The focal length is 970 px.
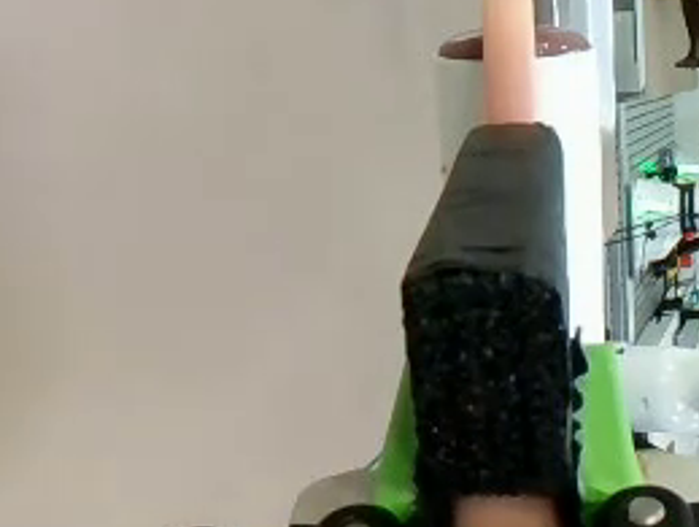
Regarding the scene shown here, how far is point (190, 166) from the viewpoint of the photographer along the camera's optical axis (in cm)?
42.8

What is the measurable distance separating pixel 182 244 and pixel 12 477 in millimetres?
135

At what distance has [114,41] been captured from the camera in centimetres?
37.6

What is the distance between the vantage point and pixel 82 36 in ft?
1.178

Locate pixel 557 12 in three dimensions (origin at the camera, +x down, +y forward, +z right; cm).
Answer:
(-26.6, 99.1, 21.8)

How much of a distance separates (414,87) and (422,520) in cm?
56.1

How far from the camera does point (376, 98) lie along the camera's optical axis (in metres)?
0.601

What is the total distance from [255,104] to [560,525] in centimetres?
38.9

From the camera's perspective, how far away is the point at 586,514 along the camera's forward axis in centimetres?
11.0

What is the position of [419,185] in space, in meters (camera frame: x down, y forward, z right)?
(-0.054, 0.672, 0.048)

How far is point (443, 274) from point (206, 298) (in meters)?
0.350

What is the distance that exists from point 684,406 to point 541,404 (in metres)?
1.139

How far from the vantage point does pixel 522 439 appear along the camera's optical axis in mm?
106

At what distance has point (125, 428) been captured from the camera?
0.393m

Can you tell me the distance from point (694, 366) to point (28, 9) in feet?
3.374

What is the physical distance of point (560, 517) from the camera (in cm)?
10.9

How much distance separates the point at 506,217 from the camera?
113 millimetres

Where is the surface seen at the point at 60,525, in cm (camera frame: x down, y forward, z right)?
(10.1, 35.8, -11.2)
